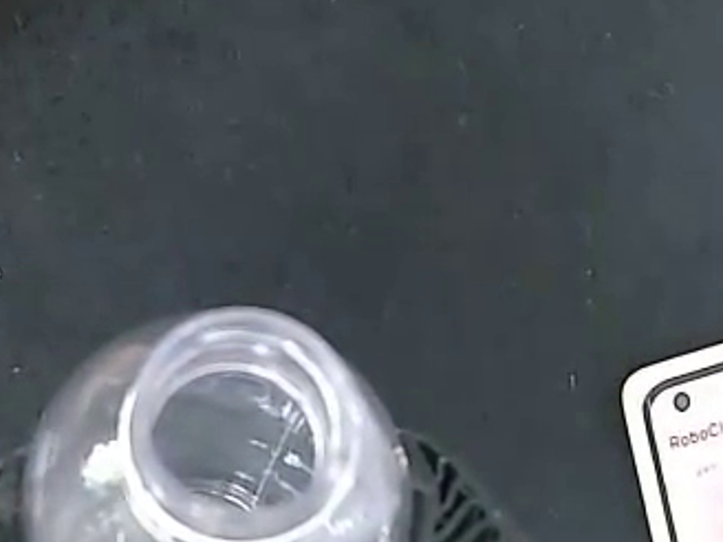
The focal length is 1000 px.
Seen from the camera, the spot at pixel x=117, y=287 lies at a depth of 224 millimeters.
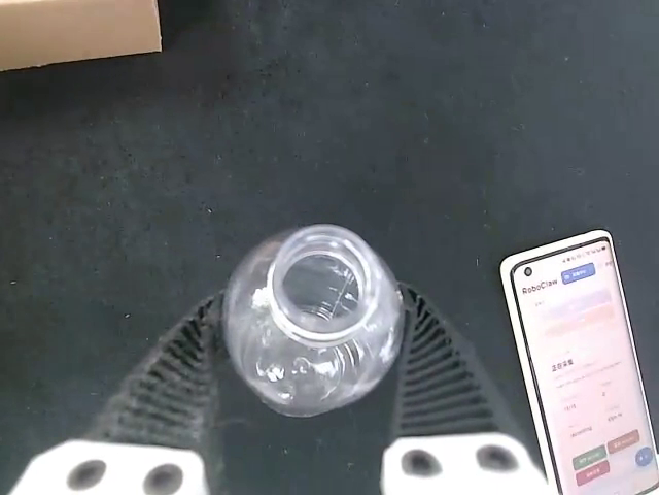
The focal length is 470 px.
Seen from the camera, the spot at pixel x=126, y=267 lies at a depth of 215 millimeters.
